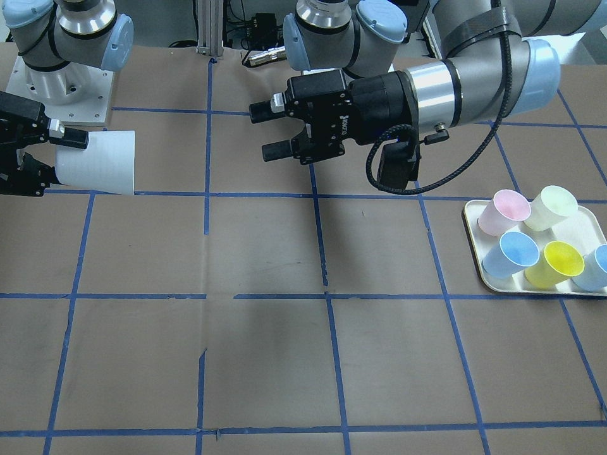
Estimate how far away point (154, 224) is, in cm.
92.9
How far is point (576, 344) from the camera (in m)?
0.836
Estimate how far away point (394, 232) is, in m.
0.945
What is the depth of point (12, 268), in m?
0.864
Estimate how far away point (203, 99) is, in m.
1.102
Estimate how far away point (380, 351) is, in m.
0.815
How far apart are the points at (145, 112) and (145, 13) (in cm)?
152.6
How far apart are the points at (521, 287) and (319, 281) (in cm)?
40.7
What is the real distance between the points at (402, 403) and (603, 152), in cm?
85.3
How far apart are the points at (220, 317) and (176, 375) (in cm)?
13.1
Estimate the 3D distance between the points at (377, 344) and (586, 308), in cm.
43.6
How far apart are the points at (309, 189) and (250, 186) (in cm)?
13.4
